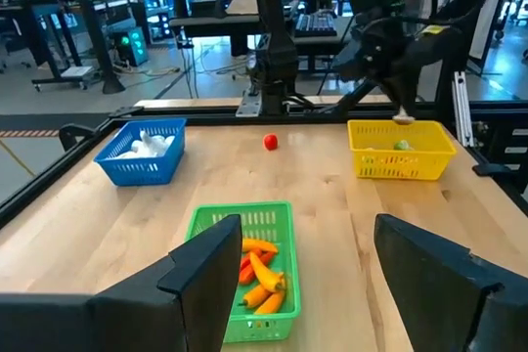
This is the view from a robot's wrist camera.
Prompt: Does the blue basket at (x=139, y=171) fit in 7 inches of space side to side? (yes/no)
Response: yes

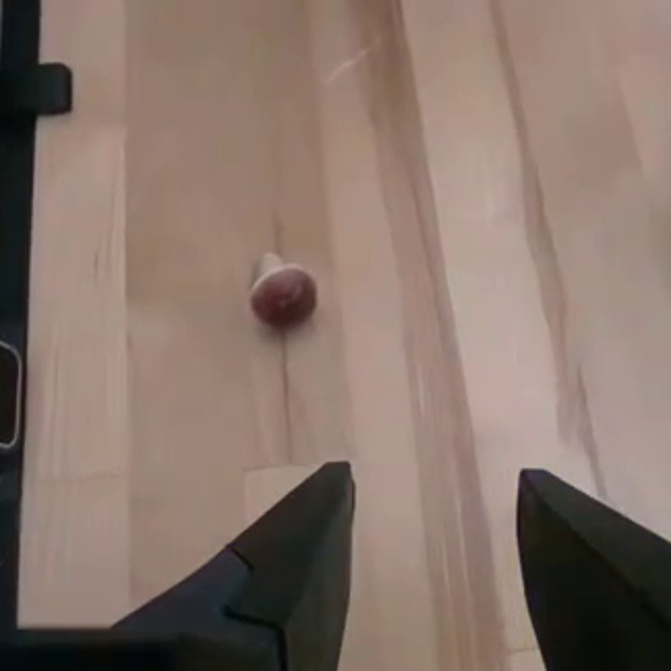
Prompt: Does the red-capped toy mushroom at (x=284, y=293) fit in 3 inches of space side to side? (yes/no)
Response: yes

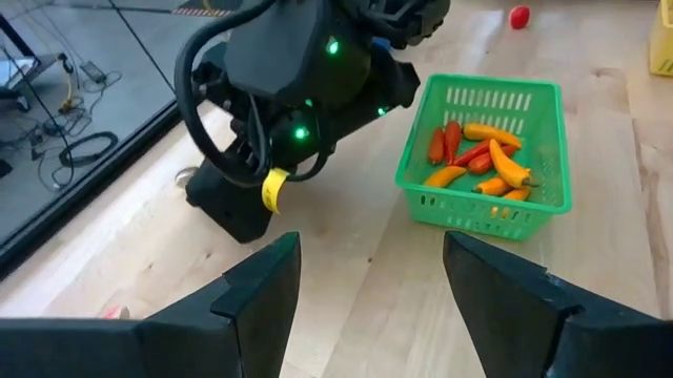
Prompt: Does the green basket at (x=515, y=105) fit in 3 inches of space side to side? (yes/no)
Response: no

